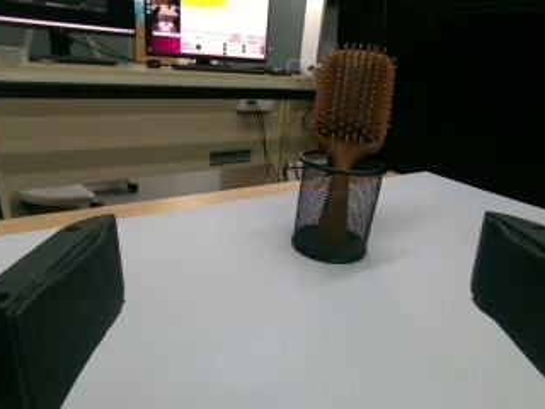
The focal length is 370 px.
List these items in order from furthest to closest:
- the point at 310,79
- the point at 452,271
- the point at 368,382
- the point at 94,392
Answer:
the point at 310,79 → the point at 452,271 → the point at 368,382 → the point at 94,392

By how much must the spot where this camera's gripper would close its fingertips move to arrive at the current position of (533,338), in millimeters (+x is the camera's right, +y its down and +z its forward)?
(48, 19, -38)

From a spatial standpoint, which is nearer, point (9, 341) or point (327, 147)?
point (9, 341)

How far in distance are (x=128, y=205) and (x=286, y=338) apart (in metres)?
0.351

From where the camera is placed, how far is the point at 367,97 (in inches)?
15.49

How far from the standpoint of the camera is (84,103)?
1.277 meters

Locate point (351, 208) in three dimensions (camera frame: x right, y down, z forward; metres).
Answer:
(0.076, 0.004, 0.361)

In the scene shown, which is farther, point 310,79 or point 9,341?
point 310,79

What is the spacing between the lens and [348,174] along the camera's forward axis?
0.342 m

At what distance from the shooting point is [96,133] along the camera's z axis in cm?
134.1

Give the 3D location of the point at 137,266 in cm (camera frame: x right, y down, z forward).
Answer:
(-12.6, 5.8, 33.9)

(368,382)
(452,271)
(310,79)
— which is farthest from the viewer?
(310,79)

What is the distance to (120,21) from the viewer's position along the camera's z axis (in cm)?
158.0

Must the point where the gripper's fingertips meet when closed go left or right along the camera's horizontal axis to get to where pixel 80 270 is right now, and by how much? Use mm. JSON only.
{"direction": "left", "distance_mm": 41}

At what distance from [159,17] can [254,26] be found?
470 millimetres

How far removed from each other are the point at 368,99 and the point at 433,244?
186 mm

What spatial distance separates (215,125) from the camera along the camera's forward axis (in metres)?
1.602

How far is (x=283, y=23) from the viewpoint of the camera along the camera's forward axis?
2995 millimetres

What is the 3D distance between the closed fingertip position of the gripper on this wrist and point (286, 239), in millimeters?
308

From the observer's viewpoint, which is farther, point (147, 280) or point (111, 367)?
point (147, 280)

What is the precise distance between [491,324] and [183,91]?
3.496 feet

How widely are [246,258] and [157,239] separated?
0.101 m

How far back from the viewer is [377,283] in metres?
0.349

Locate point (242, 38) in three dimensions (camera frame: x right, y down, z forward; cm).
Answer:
(-14.9, -82.6, 183.0)

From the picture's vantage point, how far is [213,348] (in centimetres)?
25.1

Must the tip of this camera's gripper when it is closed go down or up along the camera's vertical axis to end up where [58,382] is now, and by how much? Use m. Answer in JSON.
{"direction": "down", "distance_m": 0.023}

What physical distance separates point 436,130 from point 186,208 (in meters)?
0.940
